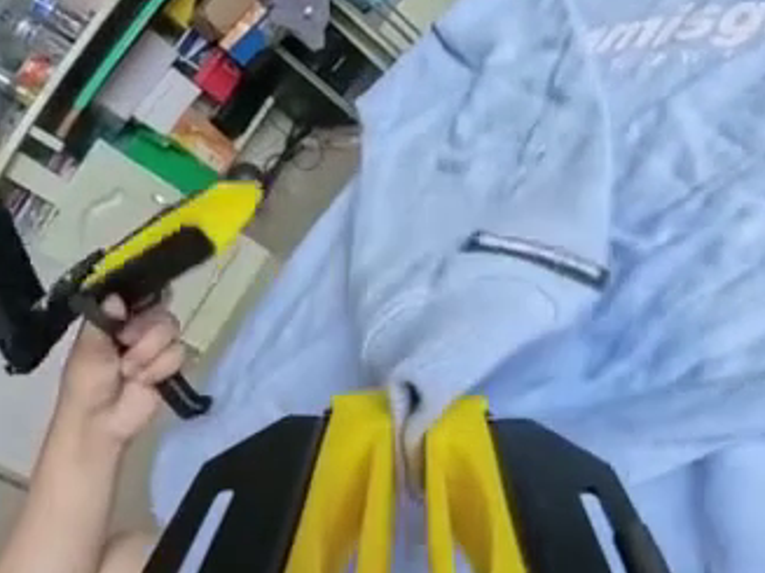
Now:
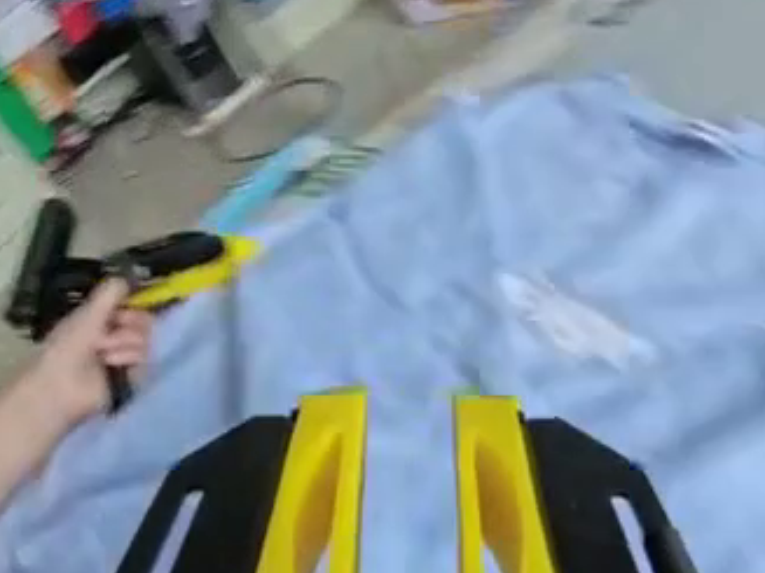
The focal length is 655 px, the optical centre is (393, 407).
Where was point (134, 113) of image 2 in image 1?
[300, 146]
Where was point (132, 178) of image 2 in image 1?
[307, 205]
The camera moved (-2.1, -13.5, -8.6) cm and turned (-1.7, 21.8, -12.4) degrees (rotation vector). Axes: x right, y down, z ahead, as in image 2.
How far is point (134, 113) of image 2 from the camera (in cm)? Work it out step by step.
Same point in image 1: (300, 146)
Lens distortion: too large to triangulate
Depth ≈ 230.5 cm
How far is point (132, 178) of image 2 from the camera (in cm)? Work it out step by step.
Same point in image 1: (307, 205)
Lens distortion: too large to triangulate
Depth ≈ 207.1 cm
